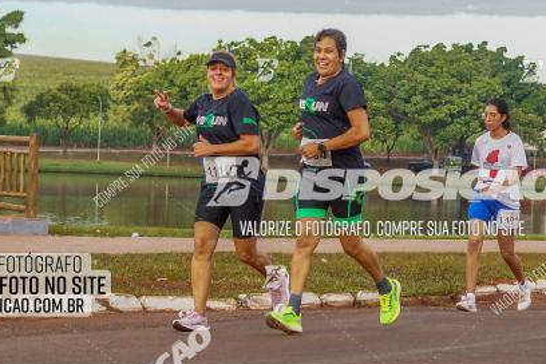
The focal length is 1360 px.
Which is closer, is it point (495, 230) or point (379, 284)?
point (379, 284)

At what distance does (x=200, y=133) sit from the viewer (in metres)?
11.2

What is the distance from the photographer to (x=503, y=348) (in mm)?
9995

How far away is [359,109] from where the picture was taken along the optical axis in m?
10.7

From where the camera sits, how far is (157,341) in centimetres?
1029

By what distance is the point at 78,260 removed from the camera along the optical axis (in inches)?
607

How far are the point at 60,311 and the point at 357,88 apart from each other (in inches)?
143

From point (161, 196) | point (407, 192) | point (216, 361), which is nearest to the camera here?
point (216, 361)

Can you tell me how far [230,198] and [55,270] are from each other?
3.34 meters

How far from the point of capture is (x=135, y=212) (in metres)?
38.8

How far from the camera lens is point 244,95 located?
11100mm

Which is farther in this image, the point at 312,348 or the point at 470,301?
the point at 470,301

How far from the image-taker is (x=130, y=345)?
10063 millimetres

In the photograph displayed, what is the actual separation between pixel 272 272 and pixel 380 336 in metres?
1.11

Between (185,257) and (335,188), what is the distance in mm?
6156

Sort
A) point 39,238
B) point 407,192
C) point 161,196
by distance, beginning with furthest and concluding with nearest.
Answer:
point 407,192
point 161,196
point 39,238

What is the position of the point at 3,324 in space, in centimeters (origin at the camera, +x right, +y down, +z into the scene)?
(-226, 120, 1168)

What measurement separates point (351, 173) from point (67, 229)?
41.7ft

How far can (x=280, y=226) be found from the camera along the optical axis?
97.9 feet

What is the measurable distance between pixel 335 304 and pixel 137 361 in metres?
4.85

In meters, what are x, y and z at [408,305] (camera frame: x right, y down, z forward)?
(1.41, 1.29, 14.04)

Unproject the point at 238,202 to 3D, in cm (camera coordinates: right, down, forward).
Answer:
(-27, 17, 1089)

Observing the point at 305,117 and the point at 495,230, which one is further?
the point at 495,230
